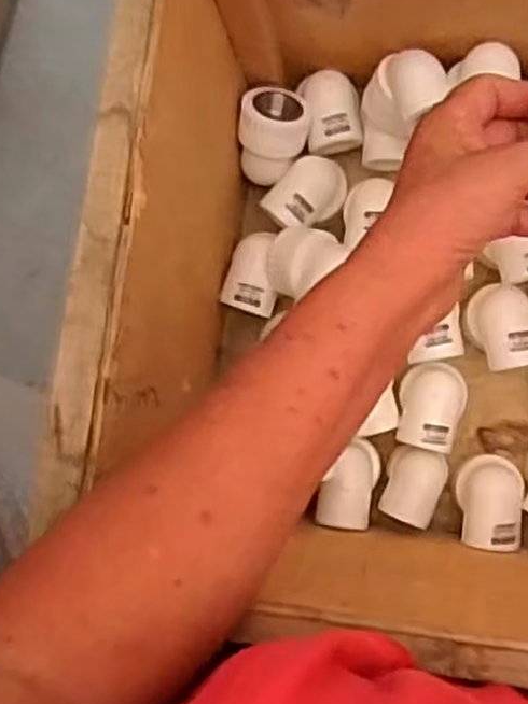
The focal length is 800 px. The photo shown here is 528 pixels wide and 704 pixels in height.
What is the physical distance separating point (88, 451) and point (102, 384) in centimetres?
2.8

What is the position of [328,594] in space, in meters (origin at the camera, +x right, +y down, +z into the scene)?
(0.028, 0.105, 0.347)

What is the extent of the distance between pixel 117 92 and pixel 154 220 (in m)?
0.057

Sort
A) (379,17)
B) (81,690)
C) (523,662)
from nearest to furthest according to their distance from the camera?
(81,690) → (523,662) → (379,17)

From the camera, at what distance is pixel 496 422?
547mm

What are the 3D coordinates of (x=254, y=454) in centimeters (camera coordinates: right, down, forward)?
(-0.3, 3.8, 29.8)

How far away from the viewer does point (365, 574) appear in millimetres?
392

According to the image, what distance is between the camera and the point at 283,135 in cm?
51.4

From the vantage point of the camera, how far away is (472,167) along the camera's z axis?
1.018 ft

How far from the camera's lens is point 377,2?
43.7 centimetres

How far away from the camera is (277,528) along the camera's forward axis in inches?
12.06

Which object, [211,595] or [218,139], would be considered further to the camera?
[218,139]

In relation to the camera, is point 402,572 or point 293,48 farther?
point 293,48

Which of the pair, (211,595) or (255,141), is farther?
(255,141)

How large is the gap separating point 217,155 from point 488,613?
0.967 feet

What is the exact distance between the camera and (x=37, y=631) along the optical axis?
27.0 centimetres

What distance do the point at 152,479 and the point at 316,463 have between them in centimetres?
6.4

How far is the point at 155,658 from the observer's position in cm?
27.8

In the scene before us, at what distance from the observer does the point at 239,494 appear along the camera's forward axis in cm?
29.5

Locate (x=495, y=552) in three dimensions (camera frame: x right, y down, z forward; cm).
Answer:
(14.3, 12.4, 48.9)

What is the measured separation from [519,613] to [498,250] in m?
0.242

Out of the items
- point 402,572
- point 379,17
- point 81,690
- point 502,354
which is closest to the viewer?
point 81,690

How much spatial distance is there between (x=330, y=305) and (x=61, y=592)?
5.57 inches
